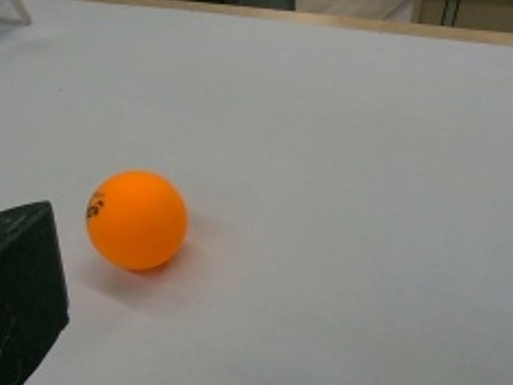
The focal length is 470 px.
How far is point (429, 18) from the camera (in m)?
1.438
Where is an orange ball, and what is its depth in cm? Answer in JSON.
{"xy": [135, 209], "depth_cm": 17.6}
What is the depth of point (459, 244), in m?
0.201
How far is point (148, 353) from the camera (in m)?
0.166
